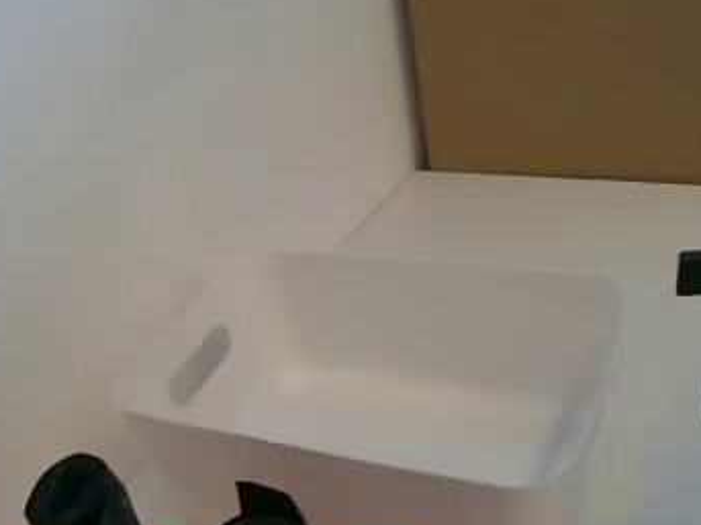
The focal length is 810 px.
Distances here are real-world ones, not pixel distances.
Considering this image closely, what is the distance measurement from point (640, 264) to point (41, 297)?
511mm

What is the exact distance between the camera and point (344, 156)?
2.787ft

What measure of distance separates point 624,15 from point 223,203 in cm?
42.6

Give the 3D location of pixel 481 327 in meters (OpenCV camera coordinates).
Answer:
(0.094, 0.048, 0.583)

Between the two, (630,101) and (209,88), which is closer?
(209,88)

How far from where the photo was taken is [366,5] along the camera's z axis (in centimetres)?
85.7

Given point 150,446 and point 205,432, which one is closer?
point 205,432

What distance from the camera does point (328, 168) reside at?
2.707 feet

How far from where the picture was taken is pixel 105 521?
0.360 m

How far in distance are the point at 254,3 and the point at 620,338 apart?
419 mm

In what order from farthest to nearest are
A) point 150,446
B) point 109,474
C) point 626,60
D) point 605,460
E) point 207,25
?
point 626,60, point 207,25, point 605,460, point 150,446, point 109,474

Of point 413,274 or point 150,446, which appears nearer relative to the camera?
point 150,446

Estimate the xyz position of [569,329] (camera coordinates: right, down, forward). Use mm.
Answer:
(149, 46, 549)

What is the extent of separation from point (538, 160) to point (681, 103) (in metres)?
0.159

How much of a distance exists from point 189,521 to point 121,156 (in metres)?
0.265

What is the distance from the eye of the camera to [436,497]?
407mm

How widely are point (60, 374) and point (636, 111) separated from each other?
61.0 centimetres

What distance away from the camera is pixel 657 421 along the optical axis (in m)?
0.564

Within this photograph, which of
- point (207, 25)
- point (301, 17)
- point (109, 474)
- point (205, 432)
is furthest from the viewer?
point (301, 17)

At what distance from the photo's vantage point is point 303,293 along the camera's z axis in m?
0.636

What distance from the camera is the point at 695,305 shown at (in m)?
0.673

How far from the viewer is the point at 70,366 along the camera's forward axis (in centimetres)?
55.5

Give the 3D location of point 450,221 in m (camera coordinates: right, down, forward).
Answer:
(0.106, -0.042, 0.862)
